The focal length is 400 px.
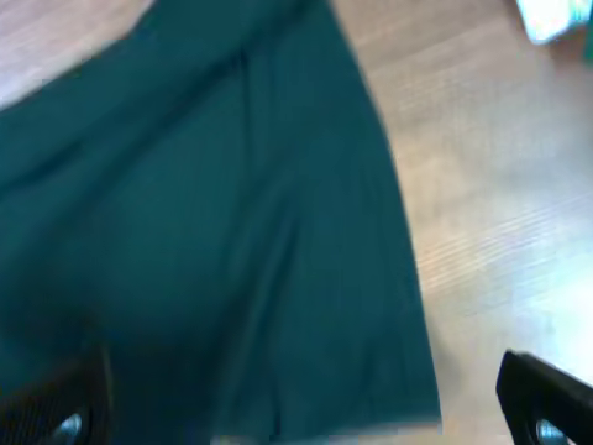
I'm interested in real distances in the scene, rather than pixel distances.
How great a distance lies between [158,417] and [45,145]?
212 millimetres

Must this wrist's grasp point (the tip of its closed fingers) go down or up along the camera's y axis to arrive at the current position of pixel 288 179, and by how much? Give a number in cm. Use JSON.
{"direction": "up", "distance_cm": 6.2}

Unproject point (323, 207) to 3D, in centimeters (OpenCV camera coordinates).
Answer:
(1.8, -1.0, 26.1)

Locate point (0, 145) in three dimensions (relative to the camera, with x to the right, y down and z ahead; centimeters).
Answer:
(-20.4, -5.4, 28.4)

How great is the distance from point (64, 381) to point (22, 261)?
0.880ft

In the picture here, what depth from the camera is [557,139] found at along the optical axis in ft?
0.771

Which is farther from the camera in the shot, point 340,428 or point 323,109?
point 340,428

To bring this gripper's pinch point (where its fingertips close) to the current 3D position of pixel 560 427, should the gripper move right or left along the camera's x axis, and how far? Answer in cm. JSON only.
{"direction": "right", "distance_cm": 4.5}

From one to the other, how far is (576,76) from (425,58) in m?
0.089

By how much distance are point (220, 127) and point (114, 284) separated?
0.136 m

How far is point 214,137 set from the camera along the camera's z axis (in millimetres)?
263

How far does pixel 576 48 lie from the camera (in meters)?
0.225

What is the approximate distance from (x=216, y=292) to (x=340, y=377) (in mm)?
105

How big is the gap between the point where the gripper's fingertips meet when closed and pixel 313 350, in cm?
19.3

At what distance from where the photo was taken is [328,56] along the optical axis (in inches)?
9.66

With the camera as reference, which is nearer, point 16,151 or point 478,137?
point 478,137

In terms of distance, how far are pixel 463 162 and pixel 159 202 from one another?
20.1 cm

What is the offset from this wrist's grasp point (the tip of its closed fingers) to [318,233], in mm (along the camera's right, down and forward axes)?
(10, -28, 170)

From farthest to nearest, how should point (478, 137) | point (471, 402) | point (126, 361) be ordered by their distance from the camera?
point (126, 361)
point (471, 402)
point (478, 137)

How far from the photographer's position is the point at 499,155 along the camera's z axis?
24.1 cm

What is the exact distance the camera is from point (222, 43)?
9.93 inches

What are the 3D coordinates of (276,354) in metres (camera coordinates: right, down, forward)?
(-0.014, 0.093, 0.283)

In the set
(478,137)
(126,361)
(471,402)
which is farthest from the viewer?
(126,361)

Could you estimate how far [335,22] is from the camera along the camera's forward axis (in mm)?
241

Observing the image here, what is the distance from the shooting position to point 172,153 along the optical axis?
0.269 metres

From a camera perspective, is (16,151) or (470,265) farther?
(16,151)

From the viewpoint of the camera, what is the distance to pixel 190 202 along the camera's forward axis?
0.273 m
